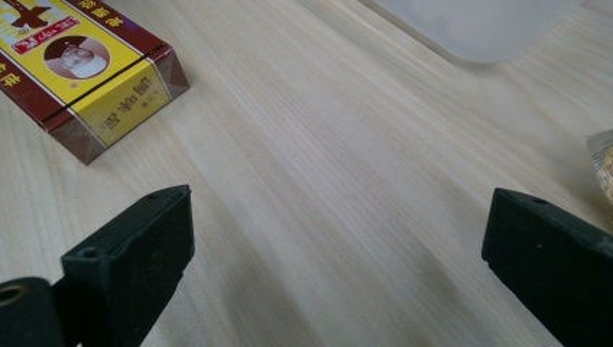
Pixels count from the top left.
Input: Which one is closer to the lens, point (495, 291) or point (537, 262), in this image? Answer in a sentence.
Output: When point (495, 291) and point (537, 262) are compared by distance to the camera, the closer is point (537, 262).
Input: At what distance from the camera does point (576, 45) appear? Answer in a sentence.
Output: Point (576, 45) has a depth from the camera of 17.0 centimetres.
Input: distance camera point (70, 125)
Answer in a sentence.
Output: From where the picture was taken, point (70, 125) is about 11.8 centimetres away.
